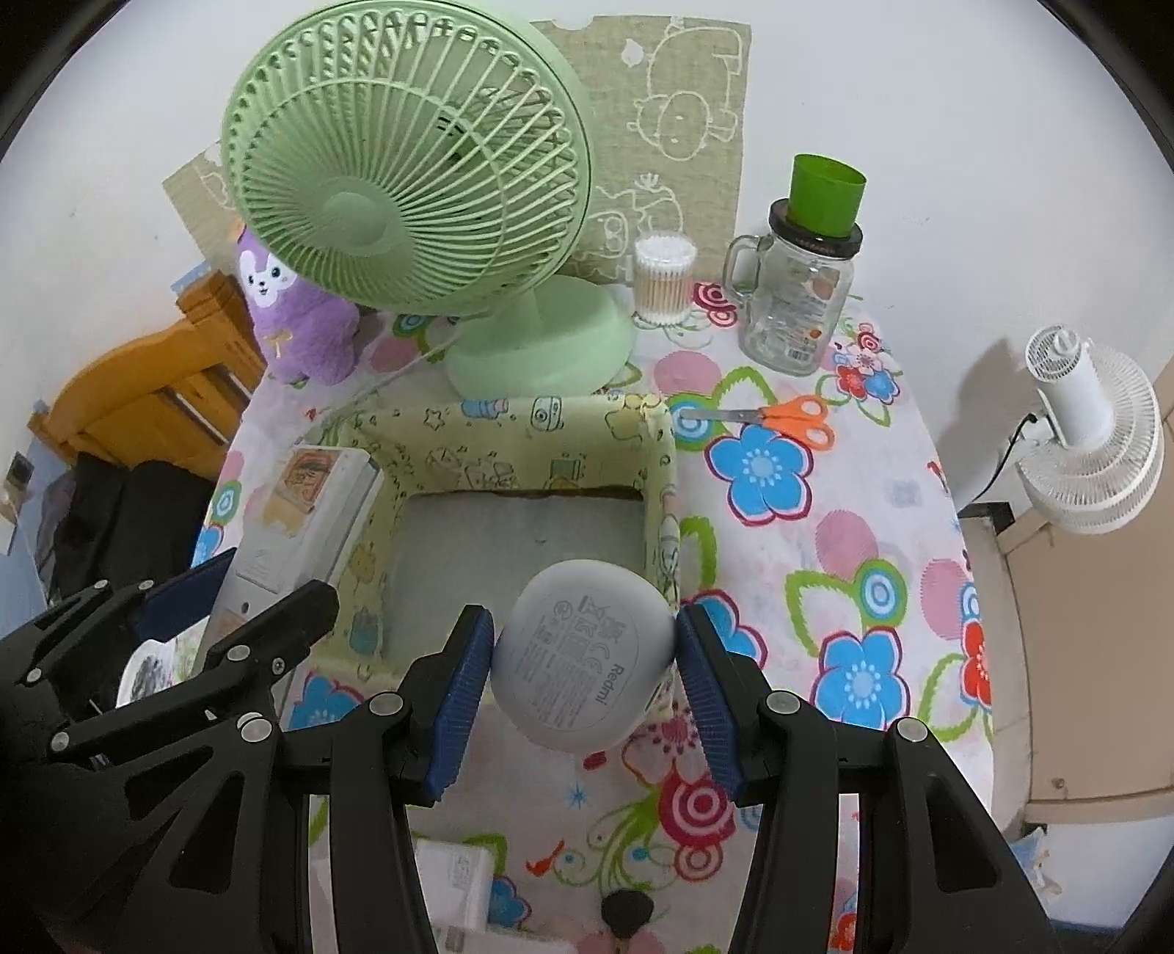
Input: Along the camera's axes, how far is it from the remote at (309, 514) to the white box at (451, 880) in each of left/right, up/down and forward/back?
A) right: 21 millimetres / down: 209 millimetres / forward: 43 millimetres B) right: 21 millimetres / up: 209 millimetres / forward: 43 millimetres C) left: 21 millimetres / down: 209 millimetres / forward: 43 millimetres D) left: 21 millimetres / up: 209 millimetres / forward: 43 millimetres
Output: A) right: 21 millimetres / down: 209 millimetres / forward: 43 millimetres
Input: Okay, so there's the cotton swab jar. Is the white box at (451, 880) farther from the camera than that, or closer?
A) closer B) farther
Output: A) closer
Input: Is the rounded grey Redmi earbud case at (582, 663) a place that the white box at (451, 880) reaches by moving closer to the camera or farther from the camera?
A) closer B) farther
Output: A) closer
Input: Which way along the image's horizontal axis does the white box at (451, 880) need to go to meet the cotton swab jar? Choose left or right.
A) right B) left
Output: A) right
Input: Is the remote positioned on the right or on the left of the rounded grey Redmi earbud case at (582, 663), as seen in the image?
A) right B) left
Output: B) left
Input: Looking at this image, is the rounded grey Redmi earbud case at (582, 663) too wide for a gripper whose fingers open to 30 millimetres?
A) Yes B) No
Output: A) Yes
Input: The remote stays where it is. Does the cotton swab jar need to move up or down in the image to get there?
A) up B) down
Output: B) down
